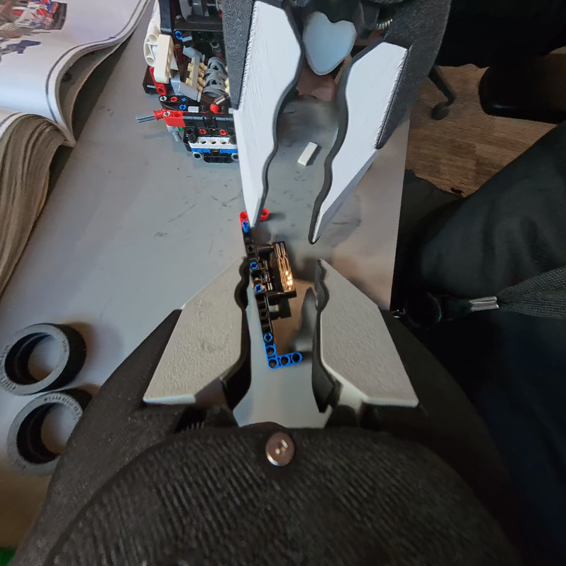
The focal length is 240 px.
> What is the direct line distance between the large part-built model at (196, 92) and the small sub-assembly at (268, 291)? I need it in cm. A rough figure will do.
16
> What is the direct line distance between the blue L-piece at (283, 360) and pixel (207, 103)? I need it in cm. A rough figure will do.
21
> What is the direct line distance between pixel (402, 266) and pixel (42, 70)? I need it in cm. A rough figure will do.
34
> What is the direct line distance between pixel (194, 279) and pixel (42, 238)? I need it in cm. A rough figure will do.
12
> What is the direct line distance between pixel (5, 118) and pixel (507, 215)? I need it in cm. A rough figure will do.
35
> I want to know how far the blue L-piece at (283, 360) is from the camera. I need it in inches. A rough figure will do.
6
